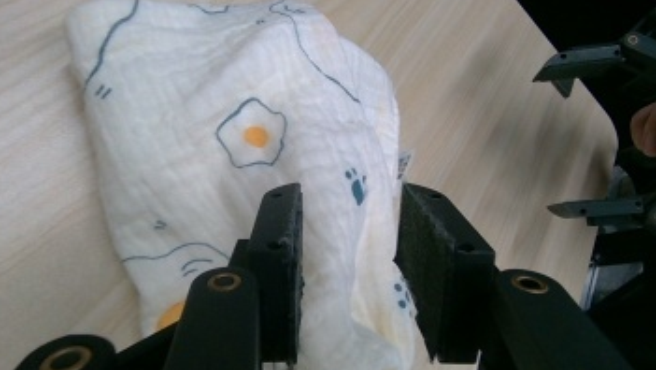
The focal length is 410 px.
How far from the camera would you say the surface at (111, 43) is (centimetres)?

14.2 centimetres

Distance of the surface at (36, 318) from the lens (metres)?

0.128 metres

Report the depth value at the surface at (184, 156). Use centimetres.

14.4 centimetres

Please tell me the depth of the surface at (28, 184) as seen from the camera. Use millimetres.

138 millimetres

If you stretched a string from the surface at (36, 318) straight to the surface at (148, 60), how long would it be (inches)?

3.8 inches

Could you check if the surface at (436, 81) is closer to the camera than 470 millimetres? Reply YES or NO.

YES

